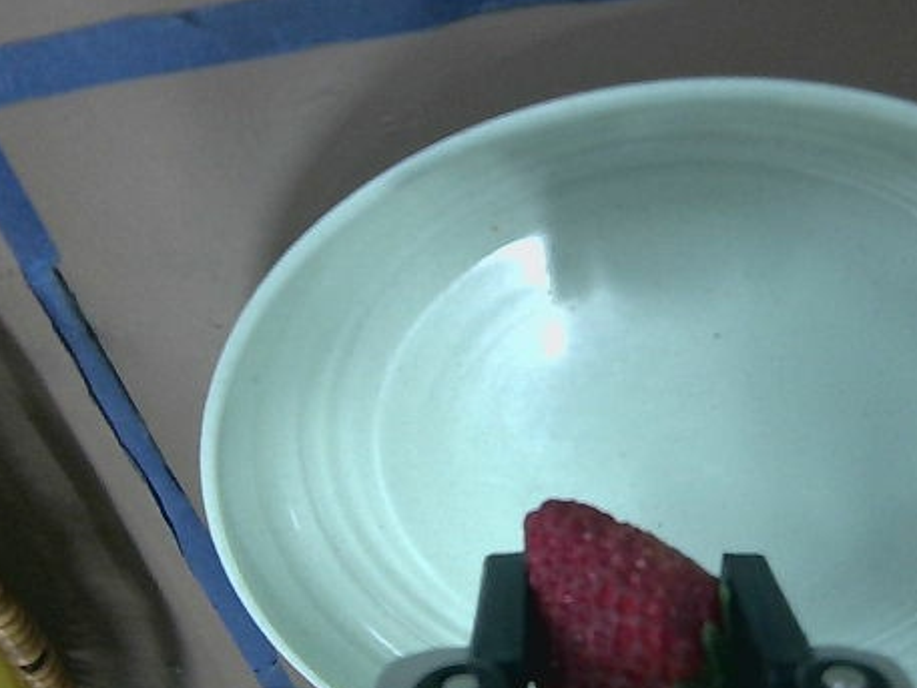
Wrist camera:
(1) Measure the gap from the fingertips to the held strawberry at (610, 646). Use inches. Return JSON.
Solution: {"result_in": 1.0}
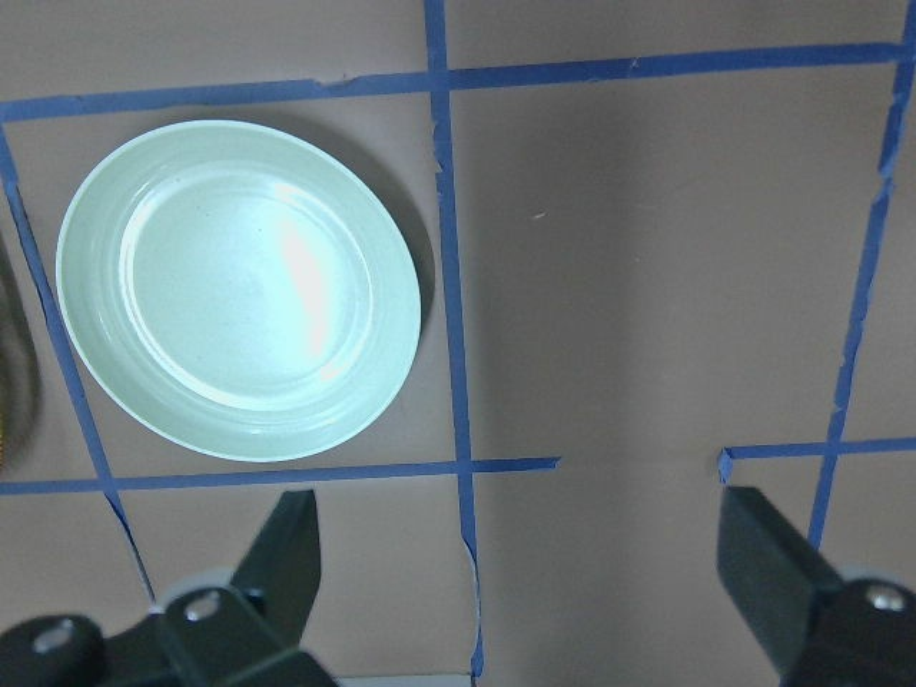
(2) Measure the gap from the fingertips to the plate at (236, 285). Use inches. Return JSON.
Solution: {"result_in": 10.8}
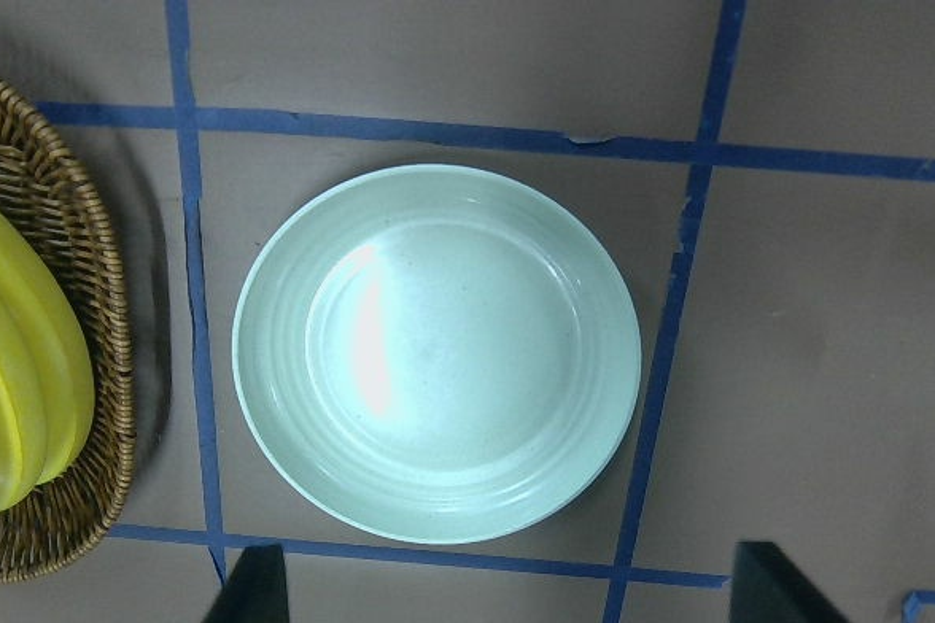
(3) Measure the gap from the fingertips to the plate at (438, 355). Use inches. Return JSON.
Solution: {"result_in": 8.8}
